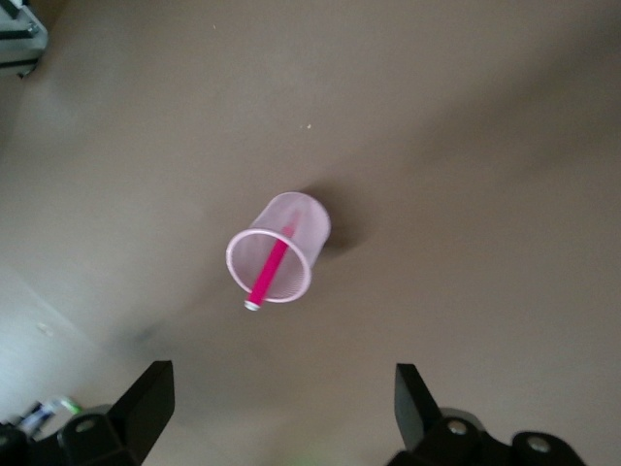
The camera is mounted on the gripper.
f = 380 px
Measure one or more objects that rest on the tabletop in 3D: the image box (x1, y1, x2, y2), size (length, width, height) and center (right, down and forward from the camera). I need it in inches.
pink mesh cup: [226, 192, 331, 311], [3.6, 3.5, 4.1], [-1.2, 0.5, 16.5] in

